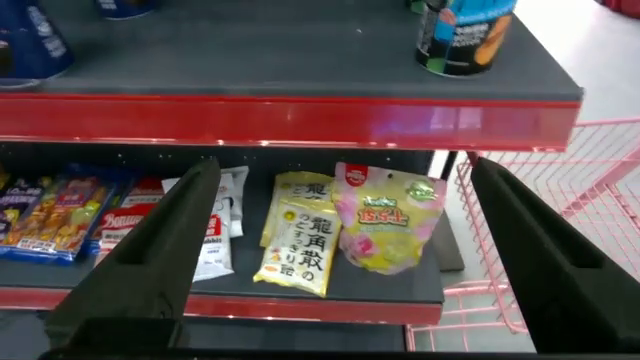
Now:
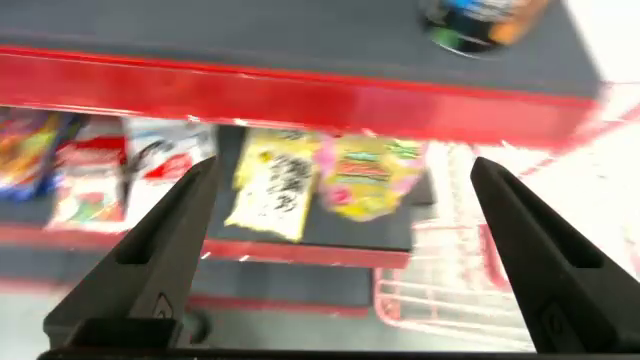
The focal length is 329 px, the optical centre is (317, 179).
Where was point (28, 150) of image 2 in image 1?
[76, 219]
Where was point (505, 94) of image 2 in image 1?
[495, 103]
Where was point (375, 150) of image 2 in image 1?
[394, 195]
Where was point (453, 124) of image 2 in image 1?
[454, 133]
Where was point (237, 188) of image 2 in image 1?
[264, 245]
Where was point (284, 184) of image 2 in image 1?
[308, 240]
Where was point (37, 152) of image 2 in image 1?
[83, 221]
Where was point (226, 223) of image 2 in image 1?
[254, 279]
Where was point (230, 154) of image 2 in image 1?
[257, 217]
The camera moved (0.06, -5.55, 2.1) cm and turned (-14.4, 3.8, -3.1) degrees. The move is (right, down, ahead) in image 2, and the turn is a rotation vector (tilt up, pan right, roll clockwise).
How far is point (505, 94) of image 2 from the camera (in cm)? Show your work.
Match in image 1: (495, 103)
Lens distortion: small
With the camera's turn undone = (495, 103) rotated by (14.4, -3.8, 3.1) degrees = (489, 23)
Parallax in y = 23 - 94 = -71 px
Pixels from centre = 23 - 179 = -156 px
Depth = (focal length * move down - pixels from centre * move ahead) / parallax = (329 * (-5.55) - (-156) * 2.1) / (-71) = (-1825.95 - (-327.6)) / (-71) = -1498.35 / (-71) = 21.1 cm
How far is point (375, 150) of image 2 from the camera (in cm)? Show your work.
Match in image 1: (394, 195)
Lens distortion: small
With the camera's turn undone = (394, 195) rotated by (14.4, -3.8, 3.1) degrees = (374, 115)
Parallax in y = 115 - 150 = -35 px
Pixels from centre = 115 - 179 = -64 px
Depth = (focal length * move down - pixels from centre * move ahead) / parallax = (329 * (-5.55) - (-64) * 2.1) / (-35) = (-1825.95 - (-134.4)) / (-35) = -1691.55 / (-35) = 48.3 cm
